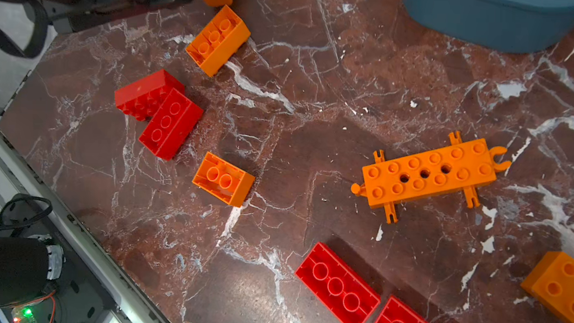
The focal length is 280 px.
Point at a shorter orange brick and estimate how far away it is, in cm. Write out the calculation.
Location: (225, 33)
Opposite edges: (197, 64), (239, 18)
Size in pixels = √((239 - 197)² + (64 - 18)²) = 62 px
Real size ≈ 6.6 cm
Depth = focal length × real size / size in pixels = 280 × 6.6 / 62 = 29.8 cm
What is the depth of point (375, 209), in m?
0.242
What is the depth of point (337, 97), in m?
0.270
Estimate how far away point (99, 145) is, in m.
0.335
